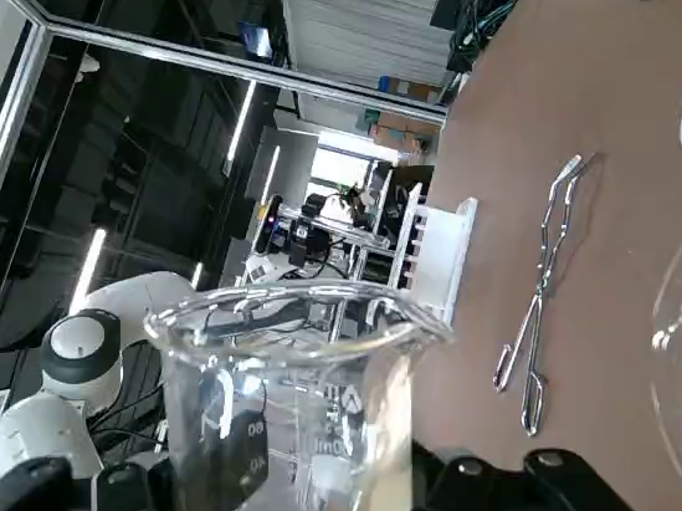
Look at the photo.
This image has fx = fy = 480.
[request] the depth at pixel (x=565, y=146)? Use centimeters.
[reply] Looks like 45.4 centimeters.
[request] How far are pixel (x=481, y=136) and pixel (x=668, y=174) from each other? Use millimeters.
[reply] roughly 551 millimeters
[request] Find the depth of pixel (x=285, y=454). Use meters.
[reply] Its depth is about 0.116 meters.
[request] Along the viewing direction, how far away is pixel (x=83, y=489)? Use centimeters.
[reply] Pixel (x=83, y=489) sits about 9.9 centimeters away.
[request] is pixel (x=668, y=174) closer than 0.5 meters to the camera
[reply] Yes
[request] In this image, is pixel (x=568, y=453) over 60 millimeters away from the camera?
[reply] Yes
